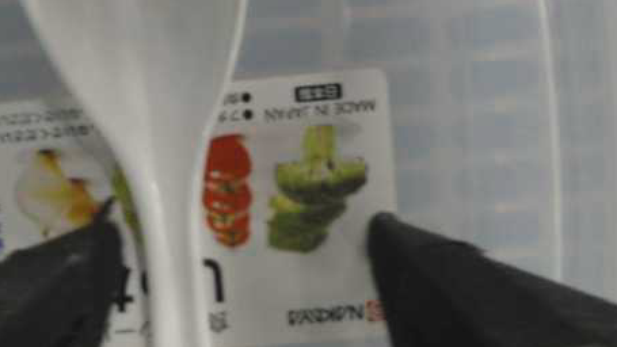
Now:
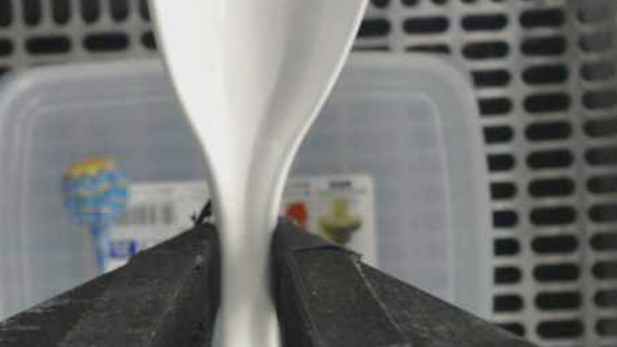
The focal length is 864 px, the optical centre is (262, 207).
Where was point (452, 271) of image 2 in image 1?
[557, 214]
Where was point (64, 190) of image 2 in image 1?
out of view
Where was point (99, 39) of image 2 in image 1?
out of view
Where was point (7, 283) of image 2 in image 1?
out of view
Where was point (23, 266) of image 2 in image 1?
out of view
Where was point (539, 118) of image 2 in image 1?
out of view
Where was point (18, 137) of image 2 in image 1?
out of view
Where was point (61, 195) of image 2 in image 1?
out of view
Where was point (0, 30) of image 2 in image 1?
out of view
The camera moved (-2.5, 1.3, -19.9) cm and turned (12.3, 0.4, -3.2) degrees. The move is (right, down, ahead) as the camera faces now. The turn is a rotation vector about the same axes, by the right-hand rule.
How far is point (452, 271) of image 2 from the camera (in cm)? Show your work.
In image 1: (557, 214)
Lens distortion: small
With the camera's turn undone = (557, 214) rotated by (-12.3, -0.4, 3.2) degrees = (552, 419)
Parallax in y = 419 - 271 = 148 px
Pixels from centre = 419 - 207 = 212 px
Depth = (focal length × move down - pixels from centre × move ahead) / parallax = (864 × 1.3 - 212 × (-19.9)) / 148 = (1123.2 - (-4218.8)) / 148 = 5342 / 148 = 36.1 cm
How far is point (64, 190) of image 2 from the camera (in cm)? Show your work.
In image 1: out of view, so can't triangulate
Estimated depth ≈ 33.7 cm
